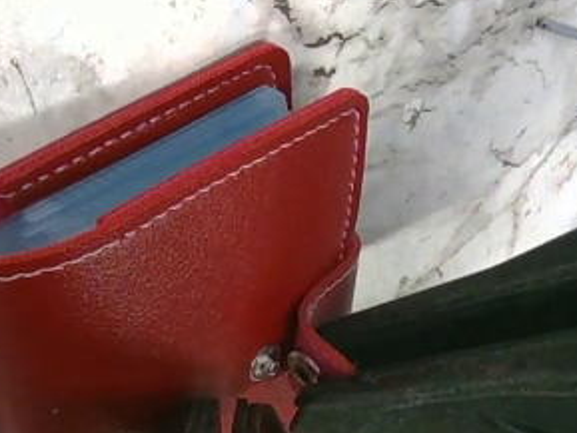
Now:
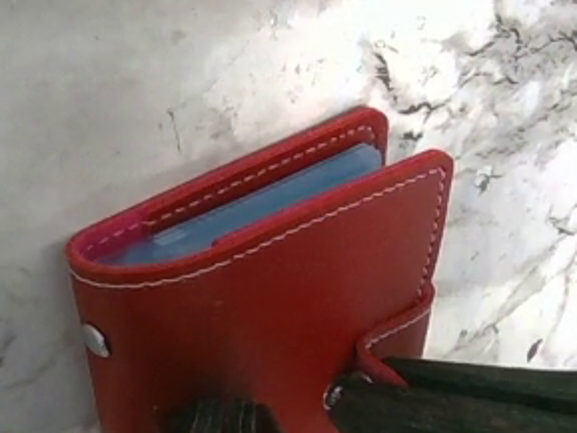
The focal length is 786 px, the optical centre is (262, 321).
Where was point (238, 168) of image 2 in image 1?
[111, 124]
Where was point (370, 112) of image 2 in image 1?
[268, 49]
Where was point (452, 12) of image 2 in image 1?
out of view
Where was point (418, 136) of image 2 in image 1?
[331, 72]
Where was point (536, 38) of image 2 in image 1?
out of view
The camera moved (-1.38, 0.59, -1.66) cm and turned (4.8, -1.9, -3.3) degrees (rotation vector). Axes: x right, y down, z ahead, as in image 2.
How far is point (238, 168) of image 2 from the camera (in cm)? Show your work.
In image 1: (111, 124)
Lens distortion: small
Without the rotation = (111, 124) rotated by (-4.8, 1.9, 3.3) degrees = (150, 186)
Shift in x = 150 - 238 = -88 px
Pixels from centre = 150 - 262 = -112 px
Depth = (focal length * move right - pixels from centre * move ahead) / shift = (786 * (-1.38) - (-112) * (-1.66)) / (-88) = (-1084.68 - 185.92) / (-88) = -1270.6 / (-88) = 14.4 cm
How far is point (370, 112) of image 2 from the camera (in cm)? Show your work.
In image 1: (268, 49)
Lens distortion: small
Without the rotation = (268, 49) rotated by (-4.8, 1.9, 3.3) degrees = (307, 122)
Shift in x = 307 - 370 = -63 px
Pixels from centre = 307 - 262 = 45 px
Depth = (focal length * move right - pixels from centre * move ahead) / shift = (786 * (-1.38) - 45 * (-1.66)) / (-63) = (-1084.68 - (-74.7)) / (-63) = -1009.98 / (-63) = 16.0 cm
